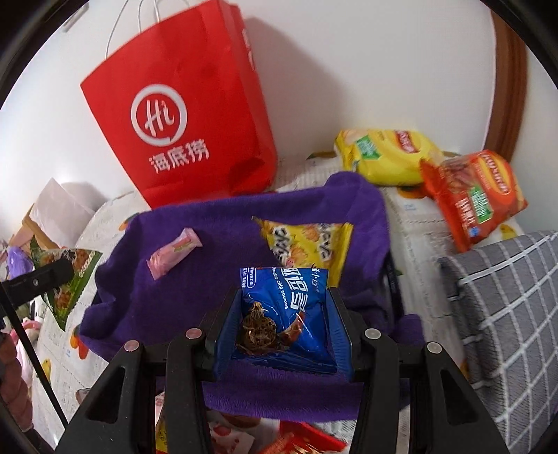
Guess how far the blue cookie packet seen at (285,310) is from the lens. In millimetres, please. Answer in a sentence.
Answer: The blue cookie packet seen at (285,310) appears at a camera distance of 103 mm.
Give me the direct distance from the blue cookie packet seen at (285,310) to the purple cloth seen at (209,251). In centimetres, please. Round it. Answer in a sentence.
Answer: The straight-line distance between the blue cookie packet seen at (285,310) and the purple cloth seen at (209,251) is 16 cm.
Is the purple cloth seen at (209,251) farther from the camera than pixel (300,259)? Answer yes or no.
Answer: Yes.
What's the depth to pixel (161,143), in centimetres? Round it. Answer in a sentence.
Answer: Seen from the camera, pixel (161,143) lies at a depth of 23 cm.
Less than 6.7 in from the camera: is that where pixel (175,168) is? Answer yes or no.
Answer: No.
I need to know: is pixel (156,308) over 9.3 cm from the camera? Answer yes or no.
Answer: Yes.
